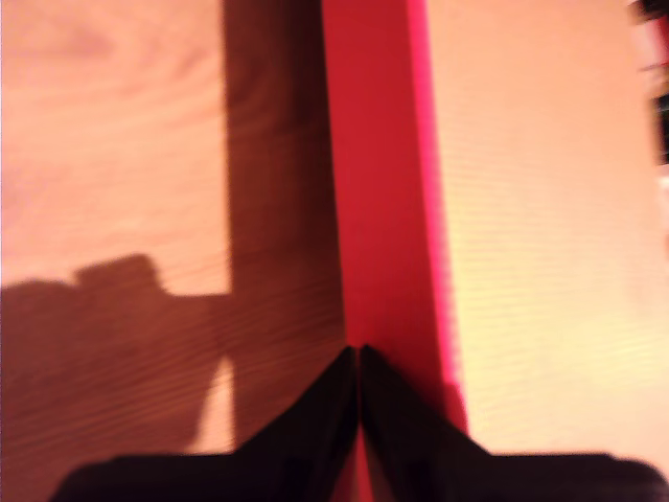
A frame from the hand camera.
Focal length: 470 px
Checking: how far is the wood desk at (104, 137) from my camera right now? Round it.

about 17 cm

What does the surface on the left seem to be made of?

Wood, with visible grain

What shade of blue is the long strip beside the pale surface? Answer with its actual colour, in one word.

Red

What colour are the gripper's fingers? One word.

Black

